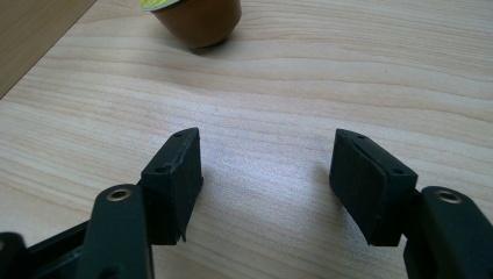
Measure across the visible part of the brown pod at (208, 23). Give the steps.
Actual size: about 3.8 cm
Endpoints: (163, 23), (236, 23)
Size in the image = 236 - 163 = 73 px
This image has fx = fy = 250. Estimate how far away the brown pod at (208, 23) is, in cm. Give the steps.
Distance from the camera = focal length * actual size / size in the image = 250 * 3.8 / 73 = 13.0 cm
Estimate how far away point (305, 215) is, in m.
0.10
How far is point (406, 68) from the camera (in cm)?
13.9
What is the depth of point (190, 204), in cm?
7.9
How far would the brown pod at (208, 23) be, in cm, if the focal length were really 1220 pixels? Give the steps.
Distance from the camera = focal length * actual size / size in the image = 1220 * 3.8 / 73 = 63.5 cm
